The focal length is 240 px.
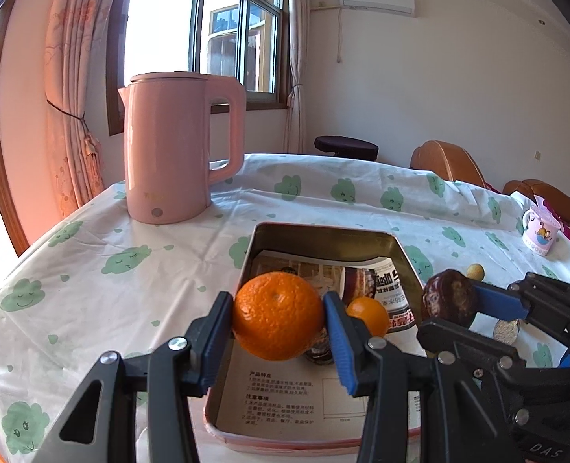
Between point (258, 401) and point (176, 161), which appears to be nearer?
point (258, 401)

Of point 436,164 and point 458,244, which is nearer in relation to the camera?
point 458,244

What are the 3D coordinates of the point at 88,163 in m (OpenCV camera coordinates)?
(-0.669, -0.239, 0.594)

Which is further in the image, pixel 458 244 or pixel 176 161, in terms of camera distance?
pixel 458 244

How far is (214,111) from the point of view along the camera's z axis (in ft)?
4.30

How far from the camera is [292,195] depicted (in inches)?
15.45

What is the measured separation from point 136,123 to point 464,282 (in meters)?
0.37

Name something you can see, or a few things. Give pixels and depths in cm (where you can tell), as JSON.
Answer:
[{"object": "dark fruit", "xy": [320, 351], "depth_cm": 15.2}, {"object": "cloud-print tablecloth", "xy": [87, 282], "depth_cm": 19.3}, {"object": "pink kettle", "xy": [178, 144], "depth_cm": 28.7}, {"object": "pink metal tin", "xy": [326, 235], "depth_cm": 24.9}, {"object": "pink mug", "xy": [540, 231]}]

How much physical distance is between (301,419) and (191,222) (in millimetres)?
286

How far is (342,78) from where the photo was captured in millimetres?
2093

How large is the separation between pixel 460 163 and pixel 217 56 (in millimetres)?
1719

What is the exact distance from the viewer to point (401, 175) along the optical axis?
42.2 cm

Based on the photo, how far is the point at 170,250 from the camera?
26.3 centimetres

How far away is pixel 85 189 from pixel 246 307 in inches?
34.39

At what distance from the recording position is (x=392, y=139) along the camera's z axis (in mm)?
2207

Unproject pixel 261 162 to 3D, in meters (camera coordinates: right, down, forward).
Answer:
(-0.042, -0.126, 0.424)

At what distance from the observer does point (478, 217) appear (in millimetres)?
388

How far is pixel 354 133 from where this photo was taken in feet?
7.63
